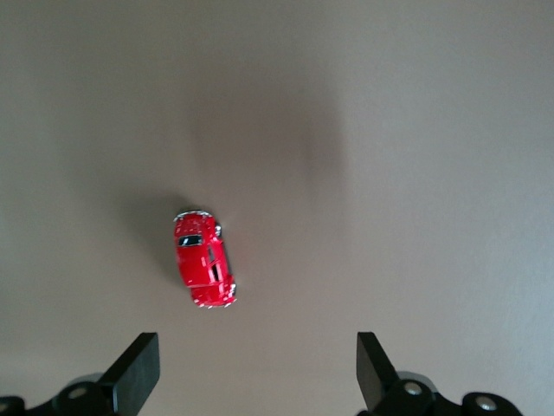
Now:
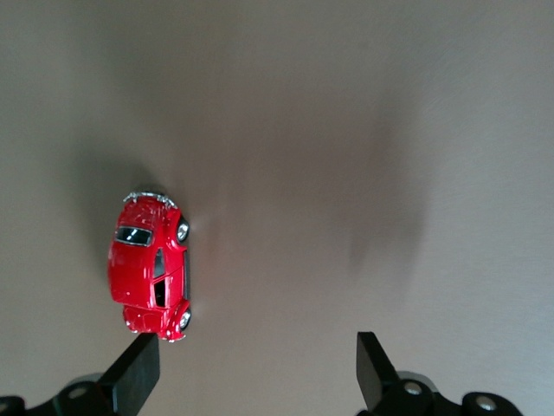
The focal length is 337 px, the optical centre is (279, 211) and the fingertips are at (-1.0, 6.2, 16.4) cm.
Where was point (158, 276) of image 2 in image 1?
[211, 262]
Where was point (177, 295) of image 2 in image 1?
[225, 272]
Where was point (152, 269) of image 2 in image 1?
[207, 259]
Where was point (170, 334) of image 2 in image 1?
[227, 299]
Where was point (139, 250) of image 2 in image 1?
[195, 248]
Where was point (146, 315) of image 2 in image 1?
[208, 289]
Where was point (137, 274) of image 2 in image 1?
[197, 264]
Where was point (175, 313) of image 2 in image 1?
[226, 285]
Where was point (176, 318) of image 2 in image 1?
[227, 288]
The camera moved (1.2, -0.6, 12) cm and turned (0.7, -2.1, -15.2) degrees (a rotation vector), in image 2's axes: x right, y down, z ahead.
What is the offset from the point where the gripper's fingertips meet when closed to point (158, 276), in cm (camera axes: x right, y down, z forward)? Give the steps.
Match in image 1: (211, 262)
Lens distortion: small
Corrected for the turn = (211, 262) rotated by (-0.7, 2.1, 15.2) degrees = (212, 248)
Disparity in x = 212 - 158 = 54 px
Pixels from centre = 212 - 279 = -67 px
Depth = (focal length * move right - pixels from centre * move ahead) / disparity = (337 * 1.2 - (-67) * 12) / 54 = (404.4 - (-804)) / 54 = 1208.4 / 54 = 22.4 cm
Right of the camera = (x - centre x) * depth / focal length = (158 - 279) * 22.4 / 337 = -8.0 cm
Down from the camera = (y - centre y) * depth / focal length = (276 - 211) * 22.4 / 337 = 4.3 cm
From the fingertips = (right, down, depth) - fingertips = (-8.0, 4.3, 22.4) - (-1.0, 6.2, 16.4) = (-7.0, -1.9, 6.0) cm
Would closing now pinch that exact spot? no
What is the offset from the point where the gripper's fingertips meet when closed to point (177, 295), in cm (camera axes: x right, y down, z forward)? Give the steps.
Match in image 1: (225, 272)
Lens distortion: small
Corrected for the turn = (225, 272) rotated by (-0.7, 2.1, 15.2) degrees = (223, 261)
Disparity in x = 223 - 177 = 46 px
Pixels from centre = 223 - 279 = -56 px
Depth = (focal length * move right - pixels from centre * move ahead) / disparity = (337 * 1.2 - (-56) * 12) / 46 = (404.4 - (-672)) / 46 = 1076.4 / 46 = 23.4 cm
Right of the camera = (x - centre x) * depth / focal length = (177 - 279) * 23.4 / 337 = -7.1 cm
Down from the camera = (y - centre y) * depth / focal length = (295 - 211) * 23.4 / 337 = 5.8 cm
From the fingertips = (right, down, depth) - fingertips = (-7.1, 5.8, 23.4) - (-1.0, 6.2, 16.4) = (-6.1, -0.4, 7.0) cm
Would closing now pinch that exact spot? no
